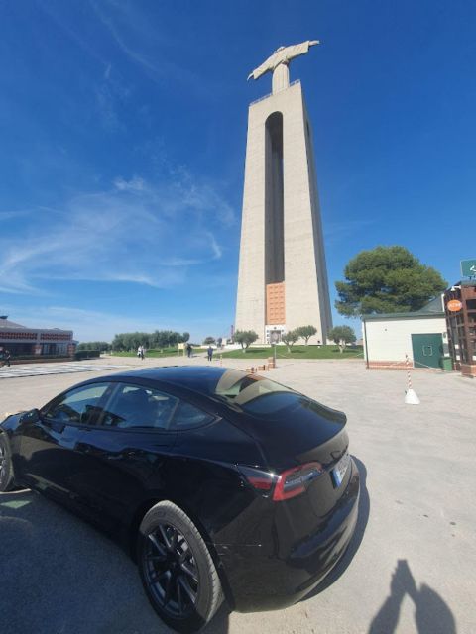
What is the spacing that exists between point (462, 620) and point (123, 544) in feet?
7.62

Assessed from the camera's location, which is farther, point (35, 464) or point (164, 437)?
point (35, 464)

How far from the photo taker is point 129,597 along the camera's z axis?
2.08 m

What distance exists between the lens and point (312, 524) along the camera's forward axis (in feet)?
5.78

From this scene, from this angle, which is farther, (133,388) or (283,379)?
(283,379)

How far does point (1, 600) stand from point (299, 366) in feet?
71.2

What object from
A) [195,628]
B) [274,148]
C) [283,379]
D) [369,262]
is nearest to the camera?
[195,628]

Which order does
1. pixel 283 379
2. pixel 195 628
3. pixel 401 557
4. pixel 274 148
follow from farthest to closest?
pixel 274 148, pixel 283 379, pixel 401 557, pixel 195 628

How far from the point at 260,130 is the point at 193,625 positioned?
73.2 m

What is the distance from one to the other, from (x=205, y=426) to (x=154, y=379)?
31.2 inches

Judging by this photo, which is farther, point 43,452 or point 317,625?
point 43,452

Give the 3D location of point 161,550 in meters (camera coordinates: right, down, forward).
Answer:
(-0.53, 1.60, 2.00)

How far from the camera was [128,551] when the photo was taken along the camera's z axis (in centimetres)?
219

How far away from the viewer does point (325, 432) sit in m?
2.28

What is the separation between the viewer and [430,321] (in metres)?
19.0

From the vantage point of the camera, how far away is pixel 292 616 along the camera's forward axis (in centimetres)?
192

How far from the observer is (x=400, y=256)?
137ft

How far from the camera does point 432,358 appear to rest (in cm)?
1859

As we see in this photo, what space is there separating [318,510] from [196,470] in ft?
2.63

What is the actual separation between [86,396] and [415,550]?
328 cm

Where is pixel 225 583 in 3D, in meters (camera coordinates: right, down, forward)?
(-0.07, 1.56, 1.71)

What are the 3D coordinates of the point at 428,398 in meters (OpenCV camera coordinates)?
(5.83, 2.50, 8.95)

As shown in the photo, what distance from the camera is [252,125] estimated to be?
6338 cm
